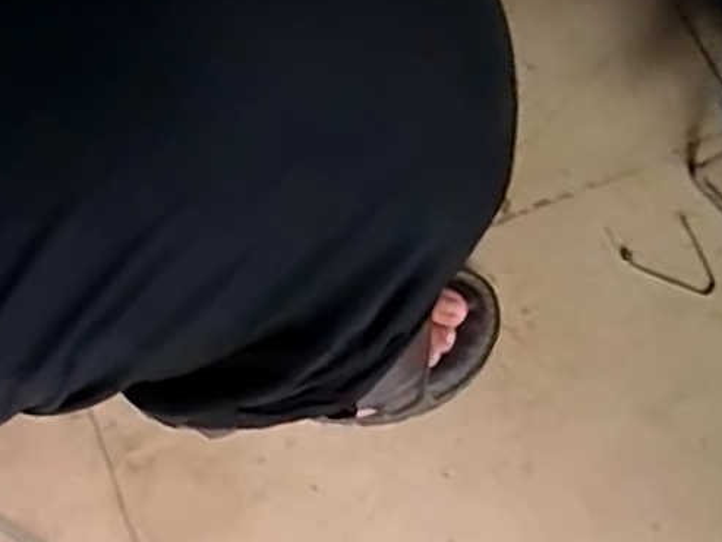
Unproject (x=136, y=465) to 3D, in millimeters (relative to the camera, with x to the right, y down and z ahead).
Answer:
(-171, 148, 693)

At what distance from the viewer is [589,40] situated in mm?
814

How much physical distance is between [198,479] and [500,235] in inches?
12.22

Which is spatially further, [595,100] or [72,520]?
[595,100]

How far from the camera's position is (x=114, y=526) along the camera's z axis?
0.682 m

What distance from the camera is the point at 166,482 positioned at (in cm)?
69.2

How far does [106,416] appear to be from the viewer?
0.695 m

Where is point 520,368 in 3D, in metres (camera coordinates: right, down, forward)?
(0.125, 0.077, 0.734)

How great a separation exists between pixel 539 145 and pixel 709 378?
0.757 feet

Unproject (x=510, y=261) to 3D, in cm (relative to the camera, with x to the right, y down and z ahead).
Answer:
(12.2, -0.8, 75.7)

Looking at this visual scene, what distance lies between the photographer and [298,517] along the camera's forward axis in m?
0.694

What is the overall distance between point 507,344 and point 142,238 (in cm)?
53.9

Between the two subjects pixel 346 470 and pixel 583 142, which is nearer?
pixel 346 470

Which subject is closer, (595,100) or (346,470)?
(346,470)

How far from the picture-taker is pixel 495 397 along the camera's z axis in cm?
72.7

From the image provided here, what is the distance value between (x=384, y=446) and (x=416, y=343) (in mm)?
93

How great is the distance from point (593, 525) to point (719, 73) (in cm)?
40.2

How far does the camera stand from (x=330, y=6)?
0.213 metres

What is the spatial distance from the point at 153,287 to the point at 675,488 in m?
0.595

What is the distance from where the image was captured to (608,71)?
80.5 centimetres

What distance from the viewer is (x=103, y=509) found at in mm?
685
